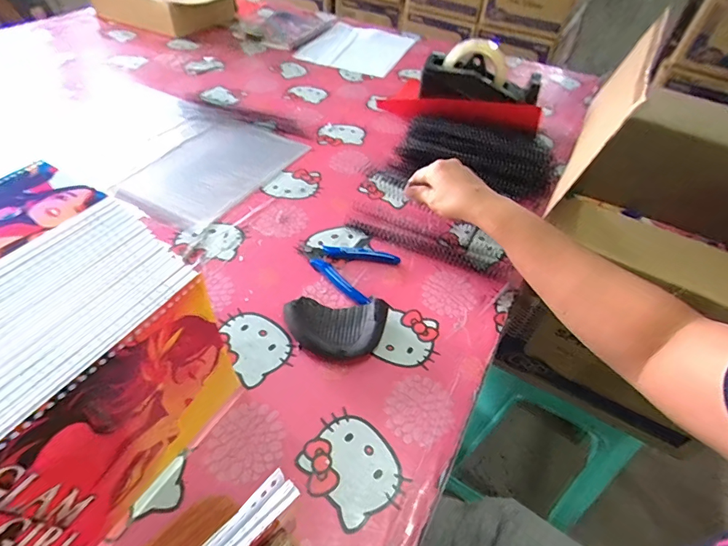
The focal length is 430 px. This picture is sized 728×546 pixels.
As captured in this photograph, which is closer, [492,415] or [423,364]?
[423,364]

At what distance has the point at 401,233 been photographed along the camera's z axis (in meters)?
0.56

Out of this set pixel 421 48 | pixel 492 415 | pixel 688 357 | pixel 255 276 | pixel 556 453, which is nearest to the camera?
pixel 688 357

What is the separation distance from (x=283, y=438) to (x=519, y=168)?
1.607 ft

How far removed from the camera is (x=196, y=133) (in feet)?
2.29

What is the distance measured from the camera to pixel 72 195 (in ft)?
1.28

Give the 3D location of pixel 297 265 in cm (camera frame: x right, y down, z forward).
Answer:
(-7.9, -0.8, 51.1)

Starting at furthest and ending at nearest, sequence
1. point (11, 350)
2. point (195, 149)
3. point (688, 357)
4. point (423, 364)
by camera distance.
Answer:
point (195, 149) → point (423, 364) → point (688, 357) → point (11, 350)

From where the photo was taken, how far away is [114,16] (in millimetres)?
1040

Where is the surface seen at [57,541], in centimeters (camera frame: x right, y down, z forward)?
(-19.6, 17.2, 27.5)

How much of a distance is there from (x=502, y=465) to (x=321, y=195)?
0.98 metres

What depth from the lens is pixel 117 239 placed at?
1.029 ft

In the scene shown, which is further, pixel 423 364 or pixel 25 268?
pixel 423 364

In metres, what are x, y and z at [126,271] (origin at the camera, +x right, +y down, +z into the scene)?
(-0.162, -0.001, 0.293)

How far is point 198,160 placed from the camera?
2.111 feet

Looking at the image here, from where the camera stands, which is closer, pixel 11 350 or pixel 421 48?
pixel 11 350

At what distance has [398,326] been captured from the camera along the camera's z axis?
1.506 ft

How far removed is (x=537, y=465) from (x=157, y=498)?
3.749ft

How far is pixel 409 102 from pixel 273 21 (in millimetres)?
553

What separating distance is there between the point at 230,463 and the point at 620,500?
1170 millimetres

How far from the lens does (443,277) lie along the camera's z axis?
1.686 ft

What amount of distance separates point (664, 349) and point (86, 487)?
1.421ft

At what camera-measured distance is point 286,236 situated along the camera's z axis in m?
0.54
